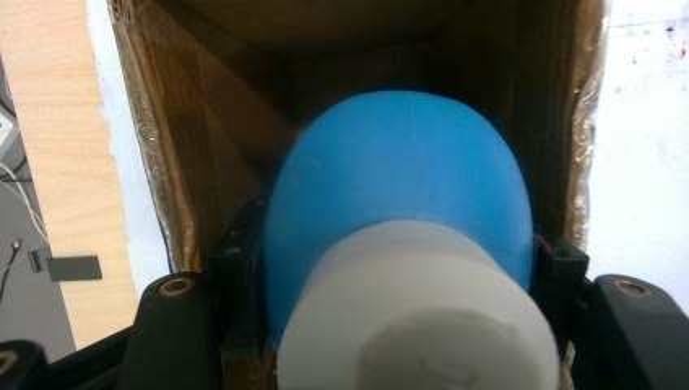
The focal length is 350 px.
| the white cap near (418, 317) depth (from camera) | 4.7 centimeters |
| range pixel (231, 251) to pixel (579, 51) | 8.4 centimeters |
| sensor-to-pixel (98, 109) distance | 26.8 centimeters |
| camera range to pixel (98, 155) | 27.7 centimeters |
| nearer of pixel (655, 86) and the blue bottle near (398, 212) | the blue bottle near (398, 212) |
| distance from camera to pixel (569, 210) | 8.0 centimeters |
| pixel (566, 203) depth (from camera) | 8.1 centimeters |
